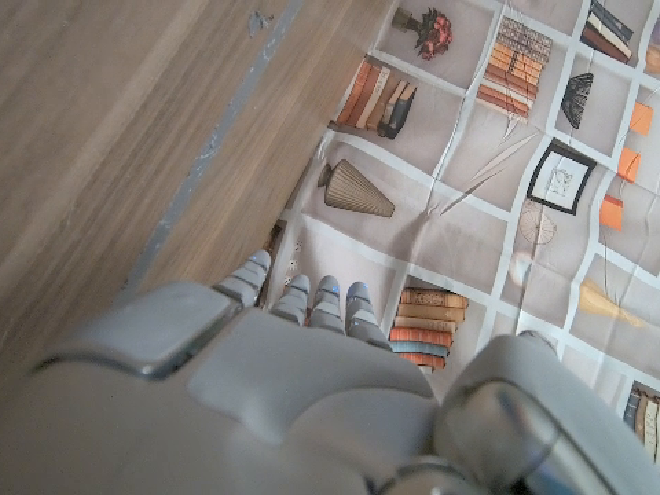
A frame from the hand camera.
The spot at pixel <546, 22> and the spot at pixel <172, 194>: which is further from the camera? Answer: The spot at pixel <546, 22> lies farther out.
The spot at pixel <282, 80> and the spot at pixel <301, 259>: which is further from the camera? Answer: The spot at pixel <301, 259> lies farther out.
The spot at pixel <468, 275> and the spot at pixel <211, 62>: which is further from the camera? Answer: The spot at pixel <468, 275> lies farther out.
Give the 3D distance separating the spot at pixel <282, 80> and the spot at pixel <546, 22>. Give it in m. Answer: 0.595 metres or so.
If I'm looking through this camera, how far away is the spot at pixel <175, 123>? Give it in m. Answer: I'd say 0.195 metres.
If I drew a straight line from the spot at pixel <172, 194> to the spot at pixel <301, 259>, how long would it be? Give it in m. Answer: Looks like 0.282 metres.
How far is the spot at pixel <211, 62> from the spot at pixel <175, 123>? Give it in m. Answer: It comes to 0.041 metres.
